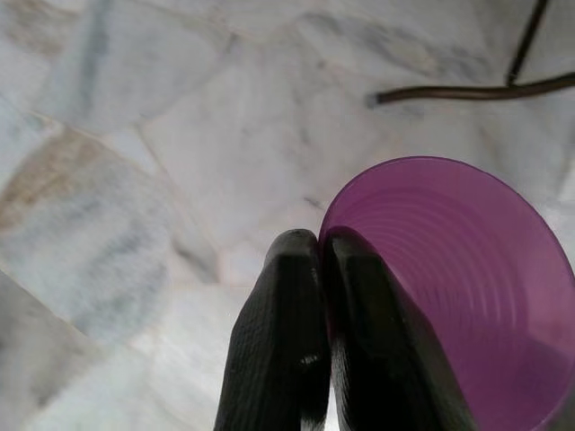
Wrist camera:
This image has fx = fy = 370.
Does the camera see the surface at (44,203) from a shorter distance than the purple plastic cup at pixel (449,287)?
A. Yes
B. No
B
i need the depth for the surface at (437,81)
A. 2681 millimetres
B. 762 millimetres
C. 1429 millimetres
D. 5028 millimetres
B
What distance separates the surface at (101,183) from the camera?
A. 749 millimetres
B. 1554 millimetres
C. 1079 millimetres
A
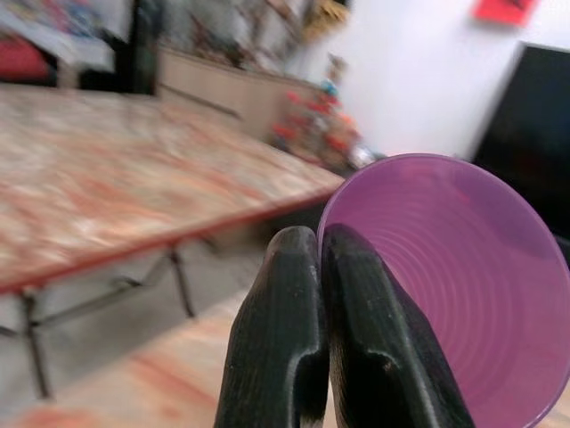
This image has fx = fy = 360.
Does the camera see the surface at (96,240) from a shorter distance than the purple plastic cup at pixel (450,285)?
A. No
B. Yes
A
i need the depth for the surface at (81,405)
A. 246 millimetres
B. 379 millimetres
A
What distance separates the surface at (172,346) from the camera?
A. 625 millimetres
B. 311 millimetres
B
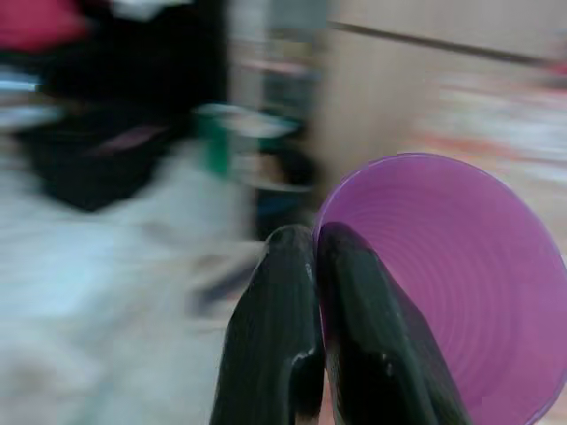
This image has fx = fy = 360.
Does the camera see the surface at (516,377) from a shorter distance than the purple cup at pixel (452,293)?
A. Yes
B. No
A
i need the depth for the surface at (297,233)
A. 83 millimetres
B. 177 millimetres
A
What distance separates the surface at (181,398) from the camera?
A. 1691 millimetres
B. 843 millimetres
B
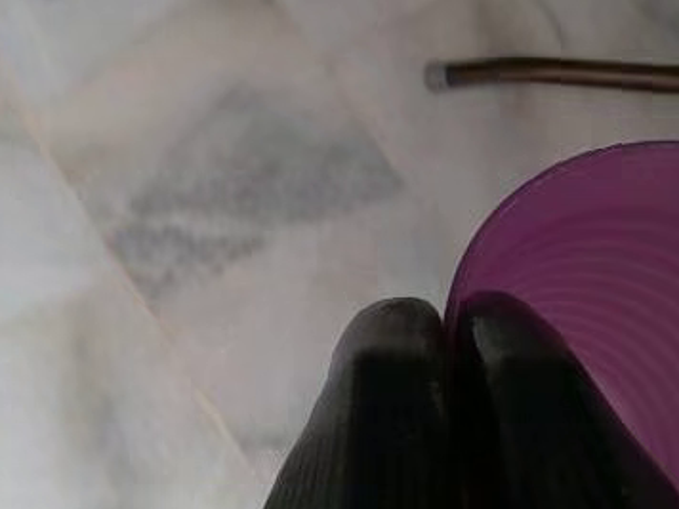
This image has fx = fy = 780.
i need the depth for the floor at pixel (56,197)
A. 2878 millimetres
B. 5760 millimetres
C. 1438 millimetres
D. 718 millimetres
D
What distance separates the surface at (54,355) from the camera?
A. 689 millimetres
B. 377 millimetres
A
